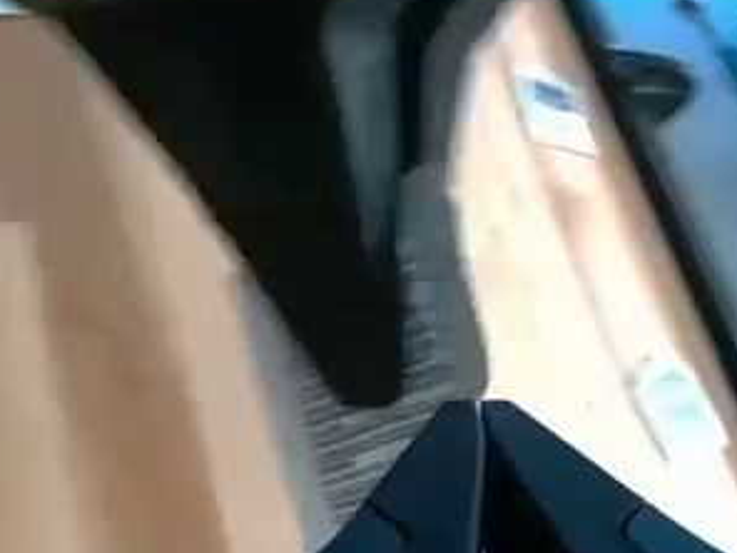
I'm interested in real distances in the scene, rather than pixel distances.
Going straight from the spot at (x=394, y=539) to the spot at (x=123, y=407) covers eight inches.
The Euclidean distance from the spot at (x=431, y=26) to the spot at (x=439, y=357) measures two inches.
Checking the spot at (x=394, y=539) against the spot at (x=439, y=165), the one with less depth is the spot at (x=394, y=539).
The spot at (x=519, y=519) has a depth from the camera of three inches.
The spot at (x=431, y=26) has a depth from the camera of five inches.
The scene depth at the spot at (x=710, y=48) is one hundred twenty-one inches.
